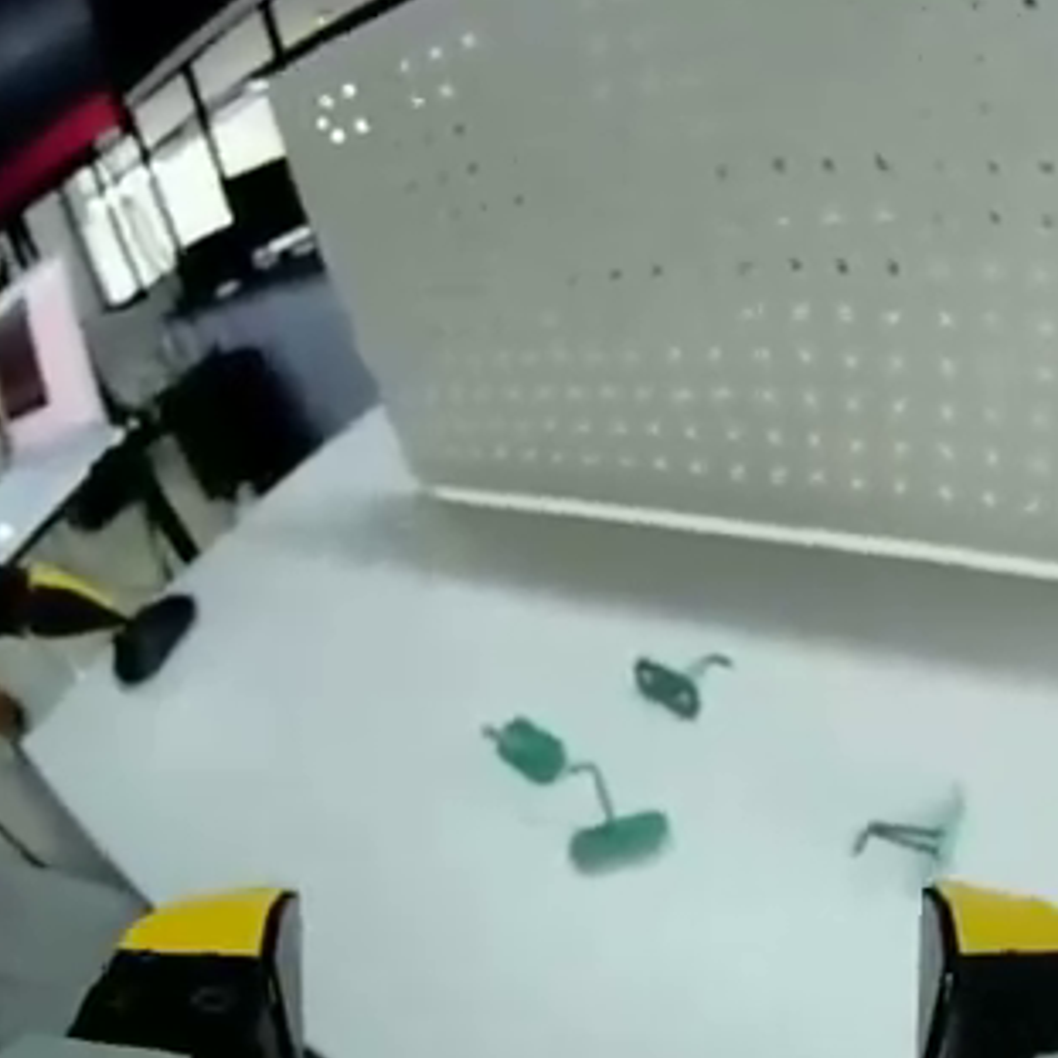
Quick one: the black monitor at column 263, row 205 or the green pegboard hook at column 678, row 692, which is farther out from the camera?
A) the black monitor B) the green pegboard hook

A

